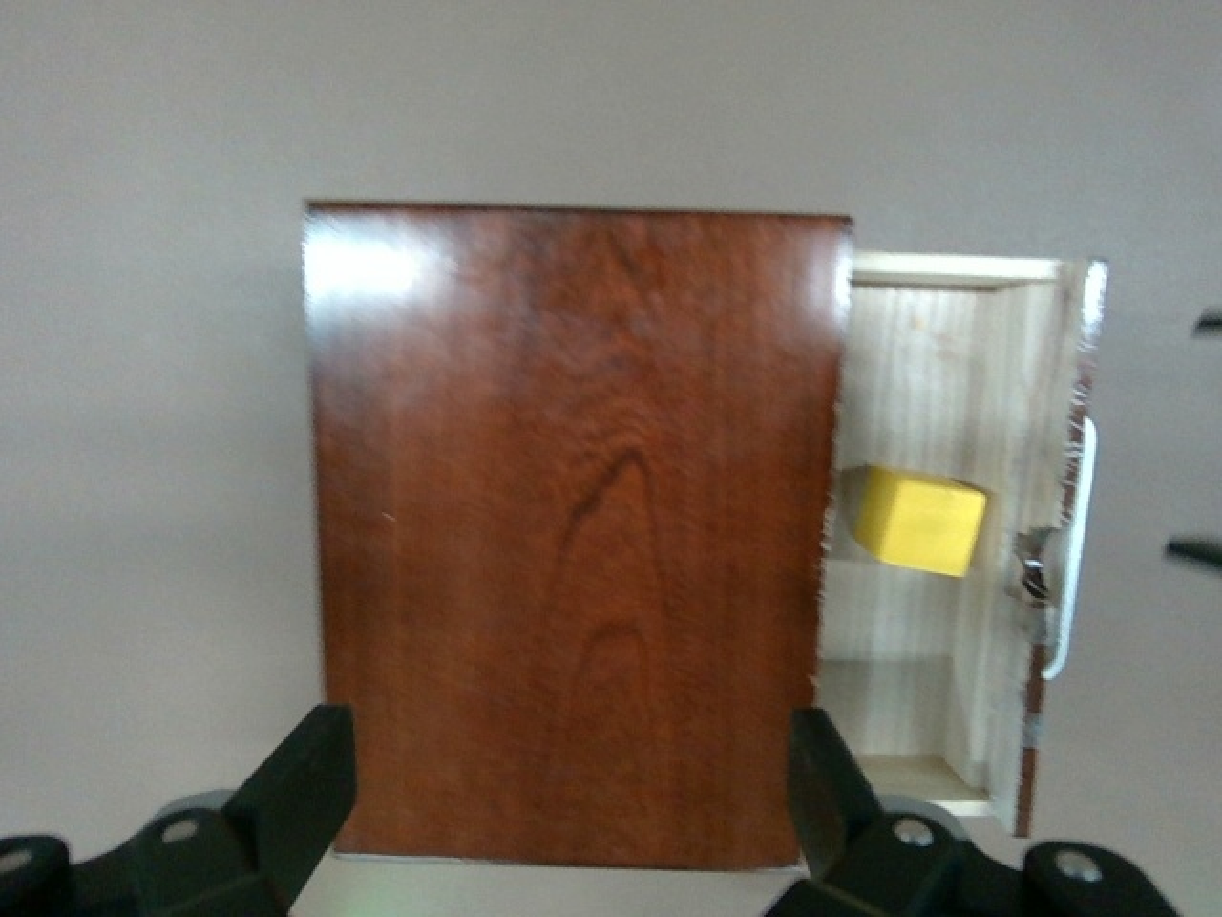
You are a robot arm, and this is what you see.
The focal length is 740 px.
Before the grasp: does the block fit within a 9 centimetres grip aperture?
yes
